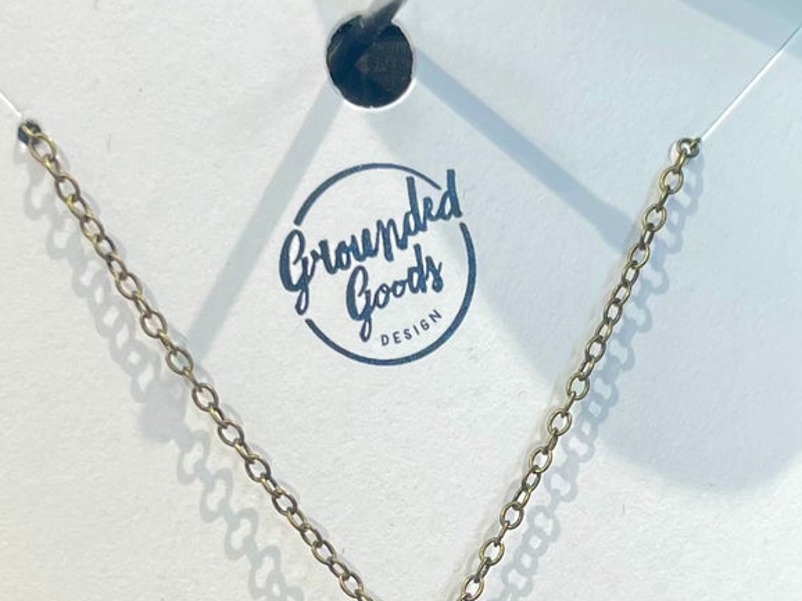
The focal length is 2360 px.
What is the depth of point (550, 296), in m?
0.195
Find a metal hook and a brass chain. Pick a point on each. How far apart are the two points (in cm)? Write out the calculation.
Metal hook: pixel (382, 22), depth ≈ 18.9 cm
Brass chain: pixel (264, 467), depth ≈ 18.8 cm
Gap across the image ≈ 3.7 cm
Depth gap = 18.9 − 18.8 = 0.1 cm
Straight-line distance = √(gap across the image² + depth gap²) = √(3.7² + 0.1²) = 3.7 cm
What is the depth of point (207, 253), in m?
0.186
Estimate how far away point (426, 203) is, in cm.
19.1
